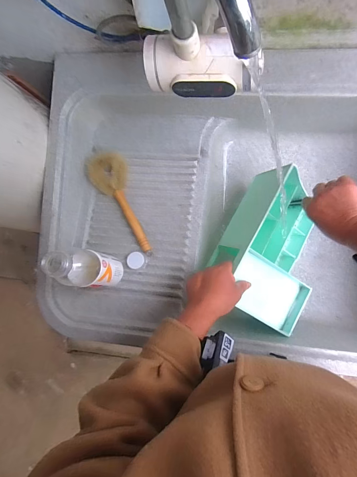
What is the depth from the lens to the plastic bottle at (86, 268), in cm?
50.1
